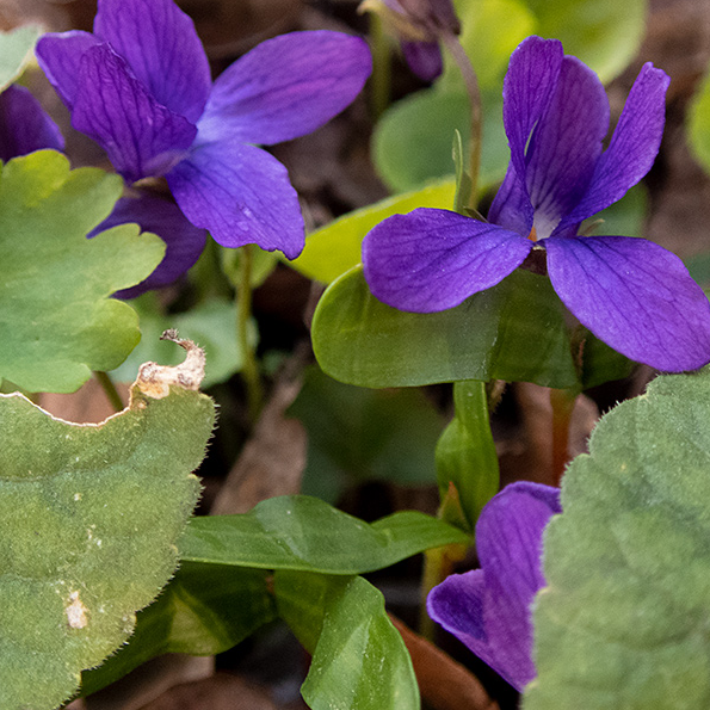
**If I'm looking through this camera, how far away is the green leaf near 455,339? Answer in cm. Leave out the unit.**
6.9

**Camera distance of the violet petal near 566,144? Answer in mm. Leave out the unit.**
70

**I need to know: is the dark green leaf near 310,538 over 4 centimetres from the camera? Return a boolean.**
true

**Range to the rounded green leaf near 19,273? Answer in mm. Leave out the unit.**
74

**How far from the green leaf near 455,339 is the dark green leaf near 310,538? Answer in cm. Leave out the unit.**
1.4

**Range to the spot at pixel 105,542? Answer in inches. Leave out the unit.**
2.5

